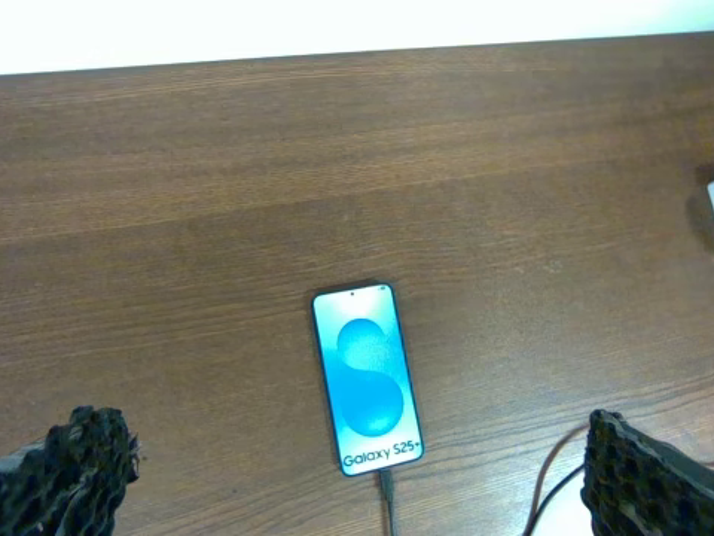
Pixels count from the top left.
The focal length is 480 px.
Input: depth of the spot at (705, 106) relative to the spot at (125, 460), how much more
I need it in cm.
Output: The spot at (705, 106) sits 48 cm further back.
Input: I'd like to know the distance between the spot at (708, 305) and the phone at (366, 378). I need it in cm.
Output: Best guess: 40 cm.
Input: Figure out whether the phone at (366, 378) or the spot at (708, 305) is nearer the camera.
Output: The closer one is the phone at (366, 378).
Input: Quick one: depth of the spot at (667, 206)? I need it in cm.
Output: I'd estimate 53 cm.
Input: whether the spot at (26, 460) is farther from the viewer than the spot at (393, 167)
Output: No
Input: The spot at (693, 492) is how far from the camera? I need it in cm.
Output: Estimated at 7 cm.
